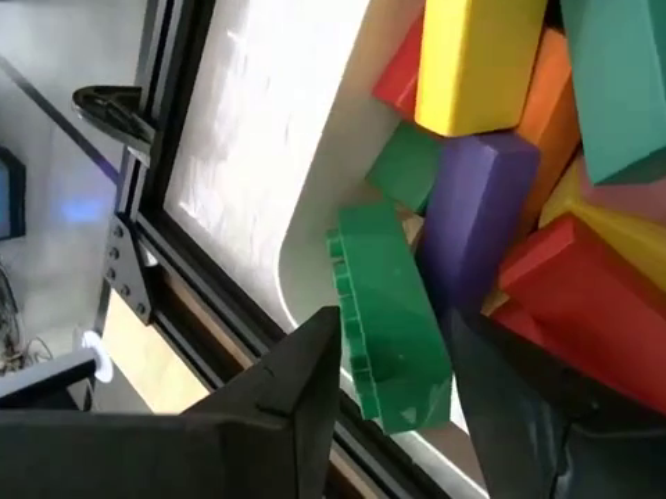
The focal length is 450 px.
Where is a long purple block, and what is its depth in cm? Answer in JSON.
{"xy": [491, 160], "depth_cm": 11.3}
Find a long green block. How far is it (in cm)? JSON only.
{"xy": [658, 75], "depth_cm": 7.7}
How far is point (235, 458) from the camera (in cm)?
4.0
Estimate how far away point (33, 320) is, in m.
2.839
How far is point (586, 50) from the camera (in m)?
0.094
